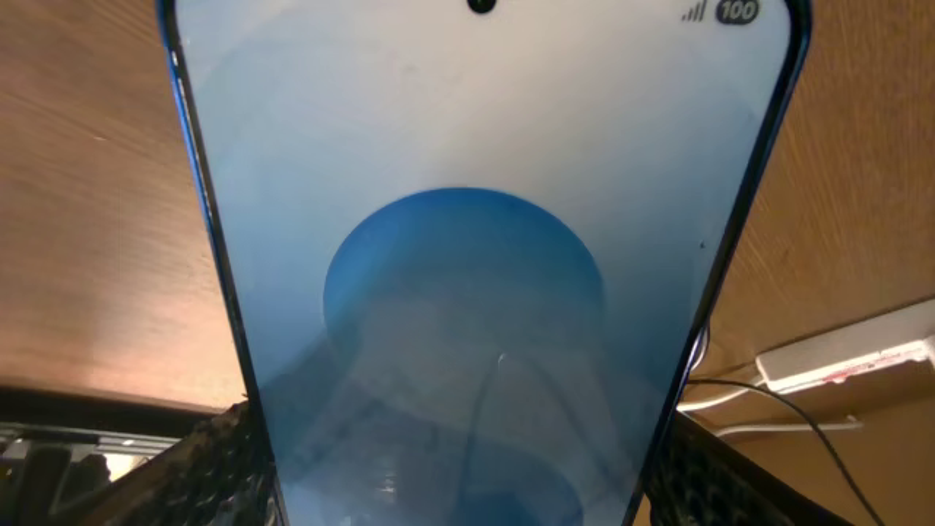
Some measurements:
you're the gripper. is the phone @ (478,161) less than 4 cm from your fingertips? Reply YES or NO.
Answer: NO
